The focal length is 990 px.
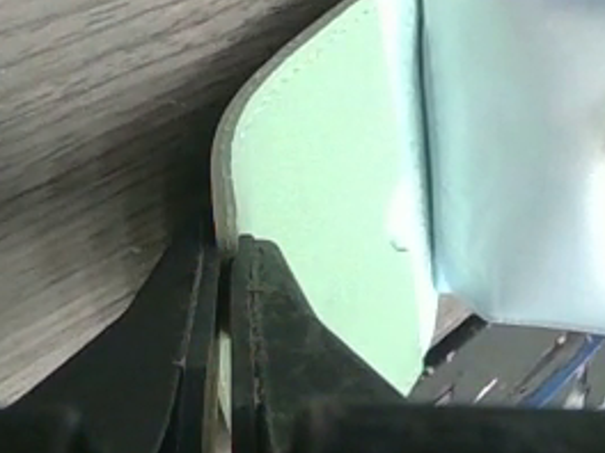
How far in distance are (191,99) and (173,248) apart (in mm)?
30

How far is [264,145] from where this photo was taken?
0.157m

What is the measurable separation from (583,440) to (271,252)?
9.9 centimetres

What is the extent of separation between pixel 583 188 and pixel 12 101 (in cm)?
11.3

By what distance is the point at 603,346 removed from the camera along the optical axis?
395 mm

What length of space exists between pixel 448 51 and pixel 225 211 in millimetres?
62

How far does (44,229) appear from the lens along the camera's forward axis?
0.140 meters

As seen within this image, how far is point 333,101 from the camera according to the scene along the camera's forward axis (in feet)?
0.558

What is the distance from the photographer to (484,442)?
3.5 centimetres

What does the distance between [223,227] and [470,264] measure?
86 millimetres

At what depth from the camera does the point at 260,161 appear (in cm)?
15.7

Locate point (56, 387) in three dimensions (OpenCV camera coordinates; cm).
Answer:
(-2.1, 1.4, 8.6)

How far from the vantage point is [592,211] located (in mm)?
195

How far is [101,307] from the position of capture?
157 millimetres

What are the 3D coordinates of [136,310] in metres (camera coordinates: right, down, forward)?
(-0.018, 0.009, 0.109)

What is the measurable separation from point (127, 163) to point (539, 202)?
8.9 cm

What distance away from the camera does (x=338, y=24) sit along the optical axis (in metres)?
0.164

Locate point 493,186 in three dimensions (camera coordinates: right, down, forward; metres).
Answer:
(0.038, -0.008, 0.200)
